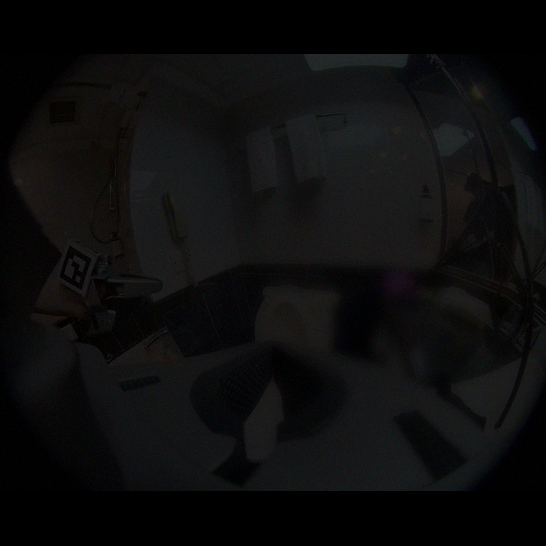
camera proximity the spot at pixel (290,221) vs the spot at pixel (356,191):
the spot at pixel (356,191)
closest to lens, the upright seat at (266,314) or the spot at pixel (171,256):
the spot at pixel (171,256)
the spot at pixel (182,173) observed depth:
437 millimeters
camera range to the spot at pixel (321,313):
605 millimeters
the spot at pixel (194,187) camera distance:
510 millimeters
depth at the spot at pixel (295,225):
635 millimeters
